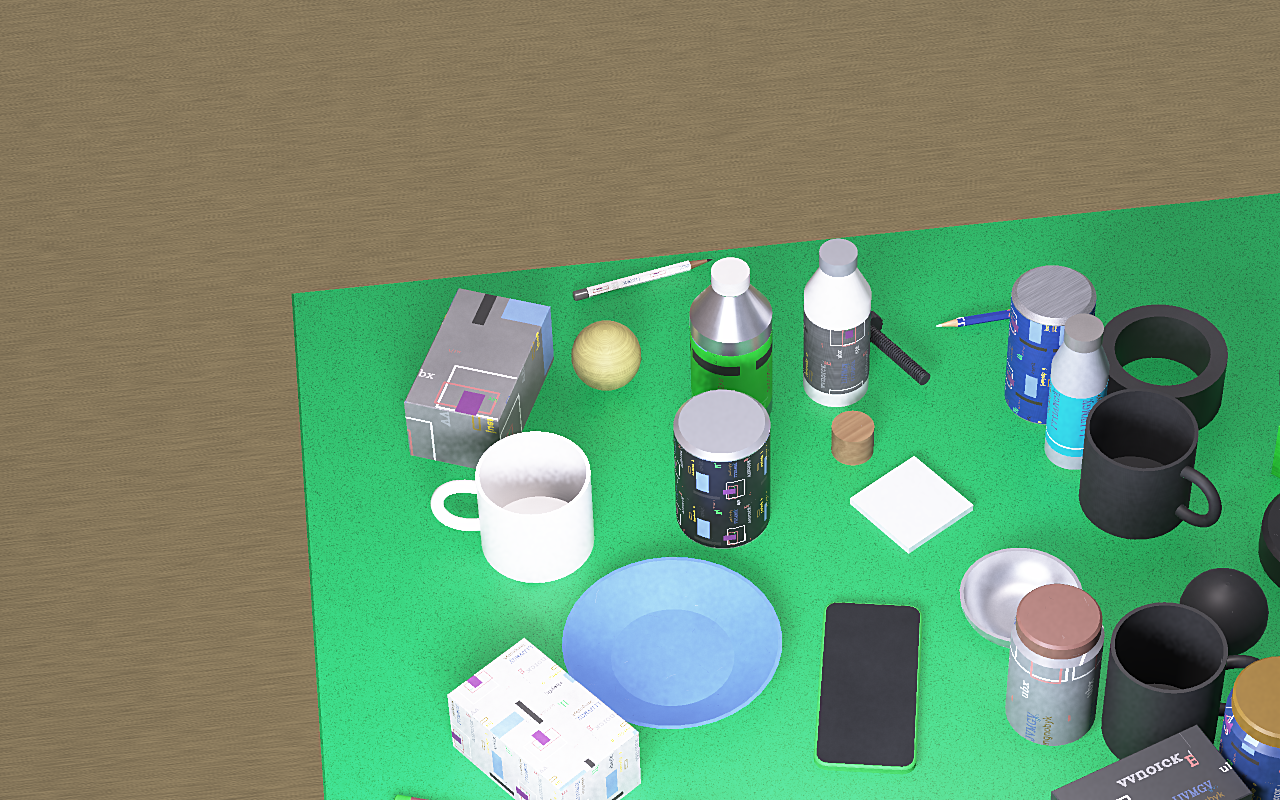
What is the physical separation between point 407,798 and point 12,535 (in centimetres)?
113.3

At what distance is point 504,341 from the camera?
272.9 cm

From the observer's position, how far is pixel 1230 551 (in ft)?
8.667

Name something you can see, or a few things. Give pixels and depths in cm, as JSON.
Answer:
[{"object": "bolt", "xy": [895, 351], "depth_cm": 277.0}]

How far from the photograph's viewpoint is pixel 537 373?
2758 millimetres

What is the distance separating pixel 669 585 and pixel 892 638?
176 millimetres

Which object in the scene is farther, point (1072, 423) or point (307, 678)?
point (307, 678)

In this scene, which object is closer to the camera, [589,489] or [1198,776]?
[1198,776]

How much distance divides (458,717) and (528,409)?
1.126 feet

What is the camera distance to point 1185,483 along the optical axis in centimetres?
262.8

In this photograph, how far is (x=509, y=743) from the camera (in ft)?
8.058

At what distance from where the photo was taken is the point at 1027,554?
2.611 metres

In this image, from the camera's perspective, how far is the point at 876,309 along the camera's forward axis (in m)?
2.830

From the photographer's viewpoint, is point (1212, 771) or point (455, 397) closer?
point (1212, 771)

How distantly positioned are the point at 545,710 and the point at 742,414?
0.289 m

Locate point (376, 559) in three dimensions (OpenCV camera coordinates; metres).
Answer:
(-0.205, 0.124, 2.661)

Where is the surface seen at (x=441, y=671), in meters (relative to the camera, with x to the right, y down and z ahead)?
(-0.150, 0.205, 2.583)

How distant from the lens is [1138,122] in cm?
387.9
